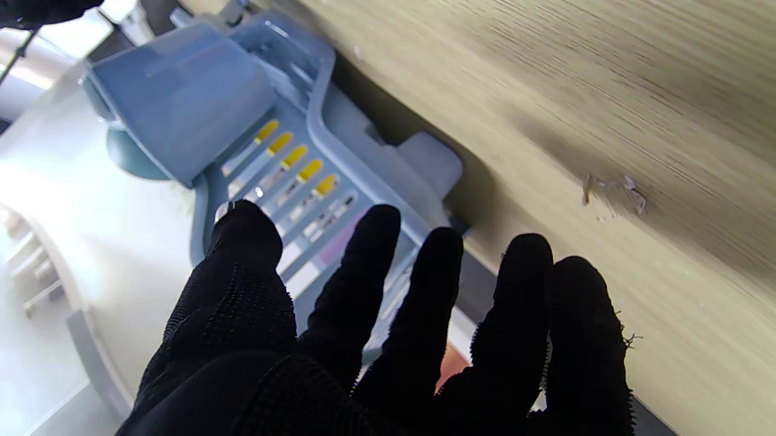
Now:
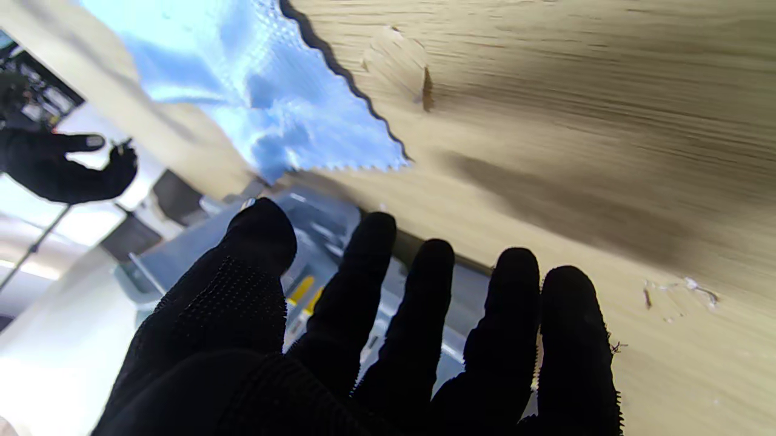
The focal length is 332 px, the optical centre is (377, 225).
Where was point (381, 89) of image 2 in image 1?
out of view
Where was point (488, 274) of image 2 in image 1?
[455, 151]
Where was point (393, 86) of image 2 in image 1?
out of view
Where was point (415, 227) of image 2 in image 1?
[390, 84]
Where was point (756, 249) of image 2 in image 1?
[705, 155]
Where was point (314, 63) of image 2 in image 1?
out of view
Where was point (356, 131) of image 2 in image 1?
out of view
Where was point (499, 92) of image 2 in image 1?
out of view
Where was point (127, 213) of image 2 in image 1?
[114, 26]
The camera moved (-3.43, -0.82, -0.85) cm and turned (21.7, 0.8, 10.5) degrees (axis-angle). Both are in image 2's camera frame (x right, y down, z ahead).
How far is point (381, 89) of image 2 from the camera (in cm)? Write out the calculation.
Match in image 1: out of view, so can't triangulate
Estimated depth ≈ 15.1 cm
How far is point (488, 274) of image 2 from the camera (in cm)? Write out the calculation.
Match in image 1: (455, 151)
Lens distortion: small
With the camera's turn undone = (455, 151) rotated by (-21.7, -0.8, -10.5) degrees = (446, 265)
Shift in x = 446 − 488 = -42 px
Pixels from centre = 446 − 377 = 69 px
Depth = (focal length × move right − pixels from centre × move ahead) ÷ shift = (332 × (-3.43) − 69 × (-0.85)) ÷ (-42) = (-1138.76 − (-58.65)) ÷ (-42) = -1080.11 ÷ (-42) = 25.7 cm
